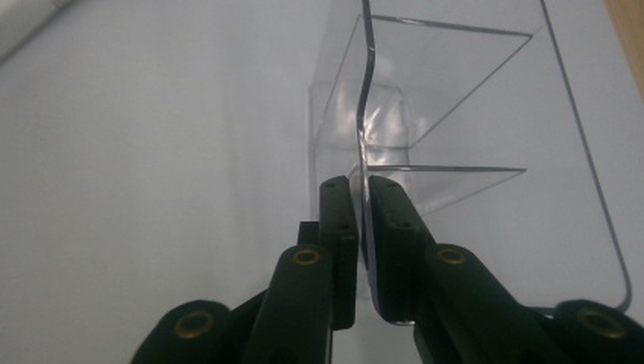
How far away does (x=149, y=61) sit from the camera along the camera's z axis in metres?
0.183

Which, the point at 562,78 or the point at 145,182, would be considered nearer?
the point at 145,182

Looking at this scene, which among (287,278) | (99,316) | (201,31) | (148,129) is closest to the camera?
(287,278)

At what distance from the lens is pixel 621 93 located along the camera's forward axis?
247 millimetres

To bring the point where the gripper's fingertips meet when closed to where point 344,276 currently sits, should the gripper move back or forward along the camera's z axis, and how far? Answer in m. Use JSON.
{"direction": "back", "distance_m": 0.038}

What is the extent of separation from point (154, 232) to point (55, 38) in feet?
0.393

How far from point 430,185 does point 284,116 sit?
9.5cm

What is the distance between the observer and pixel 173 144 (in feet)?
0.570

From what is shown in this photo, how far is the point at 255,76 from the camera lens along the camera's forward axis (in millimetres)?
193

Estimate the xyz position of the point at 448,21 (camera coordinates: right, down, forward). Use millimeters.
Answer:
(90, -114, 234)

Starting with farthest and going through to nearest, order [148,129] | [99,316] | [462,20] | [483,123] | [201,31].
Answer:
[462,20] → [483,123] → [201,31] → [148,129] → [99,316]

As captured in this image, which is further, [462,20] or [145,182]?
[462,20]

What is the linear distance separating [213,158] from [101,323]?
0.091 metres

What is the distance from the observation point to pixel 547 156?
0.218 m

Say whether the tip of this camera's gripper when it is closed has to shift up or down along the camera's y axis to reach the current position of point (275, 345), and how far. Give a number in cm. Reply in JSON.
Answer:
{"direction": "down", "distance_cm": 1.8}

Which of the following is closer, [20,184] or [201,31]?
[20,184]

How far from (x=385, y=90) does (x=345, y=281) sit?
160 mm

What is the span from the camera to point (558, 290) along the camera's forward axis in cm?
19.4

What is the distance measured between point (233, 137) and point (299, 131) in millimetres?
37

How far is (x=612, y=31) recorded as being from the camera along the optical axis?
26.3 centimetres

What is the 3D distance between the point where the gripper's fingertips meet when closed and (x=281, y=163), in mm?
78

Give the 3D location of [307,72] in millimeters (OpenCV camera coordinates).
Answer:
(-9, -67, 201)

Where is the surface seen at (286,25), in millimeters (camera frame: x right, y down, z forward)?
(-22, -99, 207)

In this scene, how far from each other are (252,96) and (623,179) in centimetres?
25.4

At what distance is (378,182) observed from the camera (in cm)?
9.5

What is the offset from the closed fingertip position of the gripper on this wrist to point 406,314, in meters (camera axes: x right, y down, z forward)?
(0.011, 0.025, -0.035)

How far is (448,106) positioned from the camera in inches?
8.43
